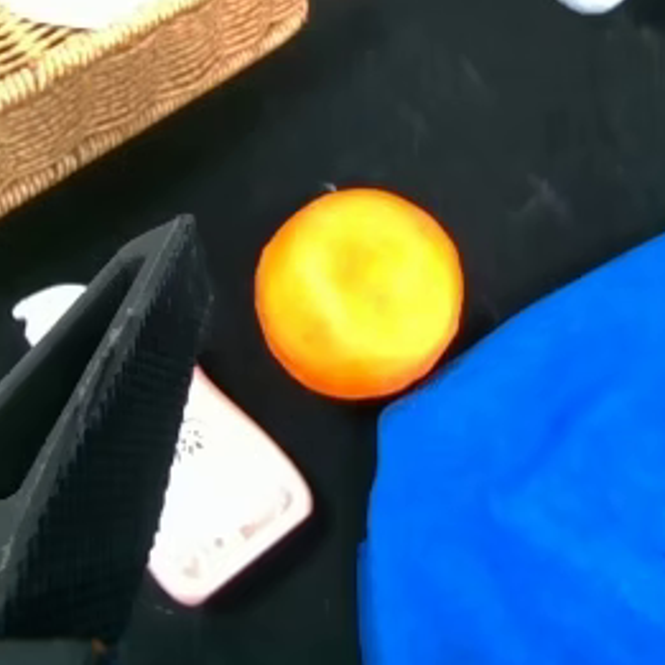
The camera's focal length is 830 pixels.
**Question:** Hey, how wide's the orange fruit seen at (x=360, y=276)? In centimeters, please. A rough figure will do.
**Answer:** 7 cm

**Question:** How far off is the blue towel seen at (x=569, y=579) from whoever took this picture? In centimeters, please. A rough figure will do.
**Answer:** 27 cm

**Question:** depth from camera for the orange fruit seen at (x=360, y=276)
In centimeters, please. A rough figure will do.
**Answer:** 28 cm

